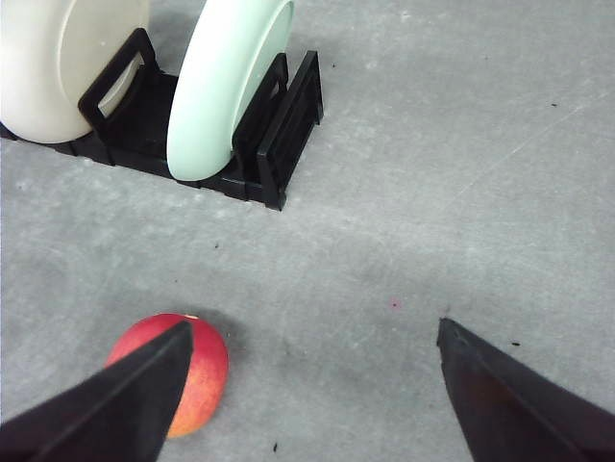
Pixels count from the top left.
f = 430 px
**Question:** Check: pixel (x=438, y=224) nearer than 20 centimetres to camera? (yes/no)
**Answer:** no

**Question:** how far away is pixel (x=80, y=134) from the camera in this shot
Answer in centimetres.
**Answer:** 39.8 centimetres

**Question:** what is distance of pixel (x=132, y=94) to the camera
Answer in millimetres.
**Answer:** 436 millimetres

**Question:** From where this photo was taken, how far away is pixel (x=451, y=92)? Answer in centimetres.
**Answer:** 44.8 centimetres

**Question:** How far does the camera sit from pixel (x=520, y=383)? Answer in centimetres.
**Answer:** 8.8 centimetres

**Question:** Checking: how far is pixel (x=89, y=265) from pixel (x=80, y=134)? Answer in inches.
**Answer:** 4.7 inches

